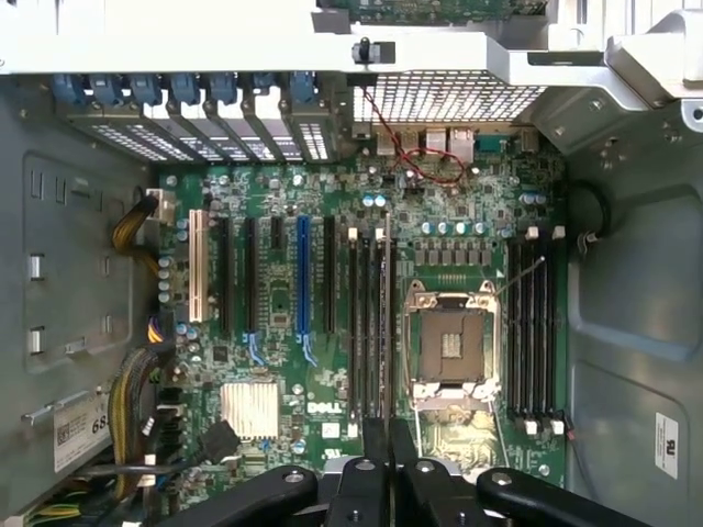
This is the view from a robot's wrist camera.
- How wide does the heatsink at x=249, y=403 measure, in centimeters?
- approx. 4.3 cm
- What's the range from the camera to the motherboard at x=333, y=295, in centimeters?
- approx. 33.8 cm
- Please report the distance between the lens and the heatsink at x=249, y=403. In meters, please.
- approx. 0.337 m
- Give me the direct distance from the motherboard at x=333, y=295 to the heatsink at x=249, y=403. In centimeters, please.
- approx. 10.7 cm
